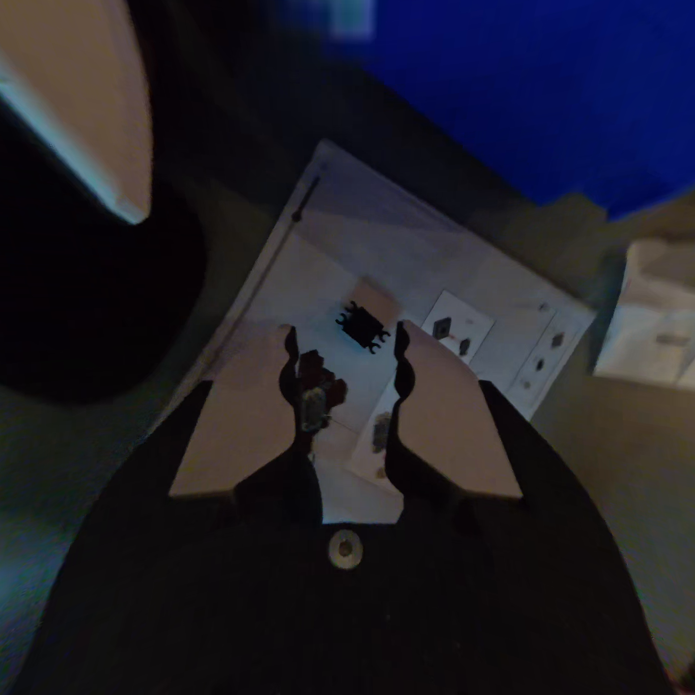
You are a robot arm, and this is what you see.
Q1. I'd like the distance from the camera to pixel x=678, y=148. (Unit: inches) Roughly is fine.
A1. ~3 inches

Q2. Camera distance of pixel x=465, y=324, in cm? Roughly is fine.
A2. ~16 centimeters

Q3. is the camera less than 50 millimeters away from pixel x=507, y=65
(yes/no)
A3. no

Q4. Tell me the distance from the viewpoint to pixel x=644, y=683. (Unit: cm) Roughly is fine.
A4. ~4 centimeters

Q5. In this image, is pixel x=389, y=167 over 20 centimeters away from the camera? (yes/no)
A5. no

